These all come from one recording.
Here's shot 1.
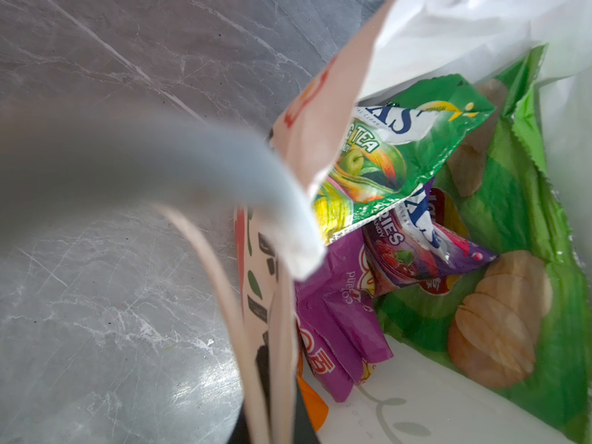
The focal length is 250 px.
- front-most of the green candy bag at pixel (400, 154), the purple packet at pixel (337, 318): The green candy bag.
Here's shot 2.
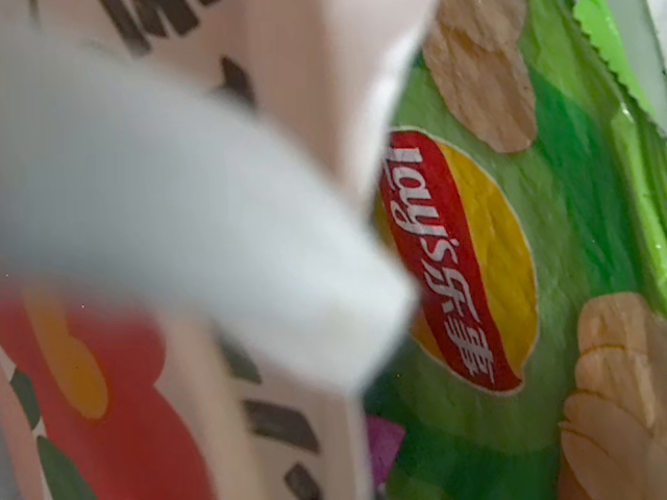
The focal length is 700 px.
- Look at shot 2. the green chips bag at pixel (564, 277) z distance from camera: 0.17 m.
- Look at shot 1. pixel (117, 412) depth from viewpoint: 0.25 m.
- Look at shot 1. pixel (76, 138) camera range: 0.25 m.
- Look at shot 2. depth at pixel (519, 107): 0.17 m.
